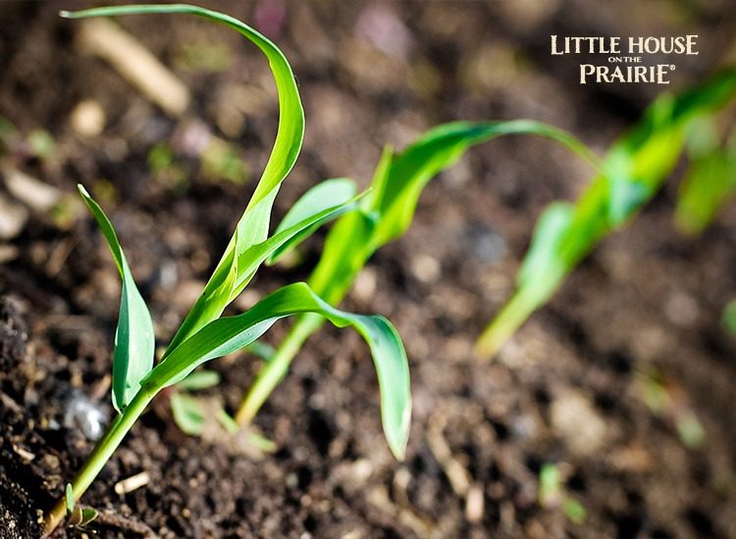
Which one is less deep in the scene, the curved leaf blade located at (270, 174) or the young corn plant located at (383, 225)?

The curved leaf blade sits closer.

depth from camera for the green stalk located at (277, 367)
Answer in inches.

Roughly 11.8 inches.

